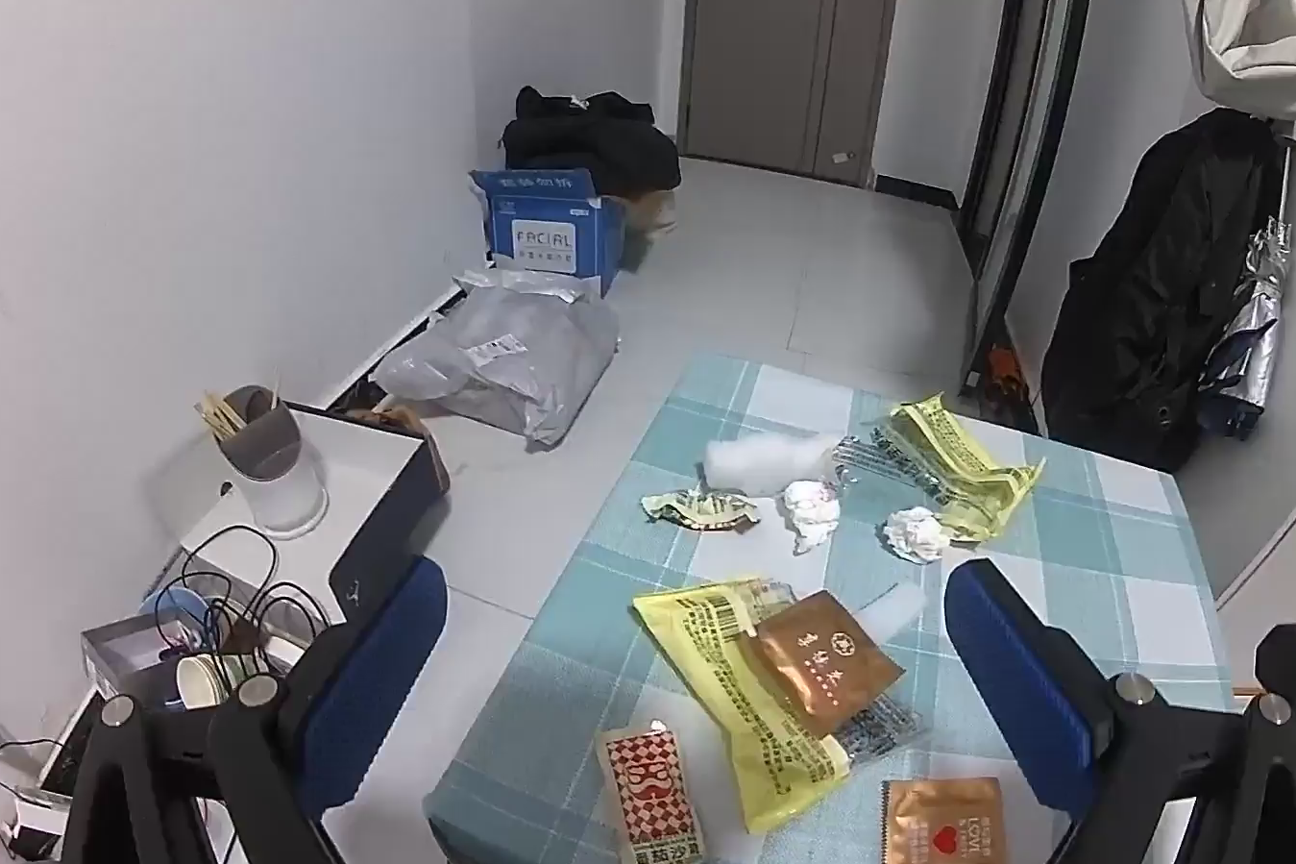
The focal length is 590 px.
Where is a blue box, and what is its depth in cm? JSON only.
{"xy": [546, 218], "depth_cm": 127.4}
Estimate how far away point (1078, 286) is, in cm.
68.3
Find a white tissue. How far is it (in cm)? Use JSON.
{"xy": [759, 465], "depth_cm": 34.9}
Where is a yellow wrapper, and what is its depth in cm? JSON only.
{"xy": [786, 769], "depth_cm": 21.6}
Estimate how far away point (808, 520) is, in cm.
33.4
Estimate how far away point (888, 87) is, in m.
2.12
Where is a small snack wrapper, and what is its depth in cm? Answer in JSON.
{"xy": [945, 838], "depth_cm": 19.7}
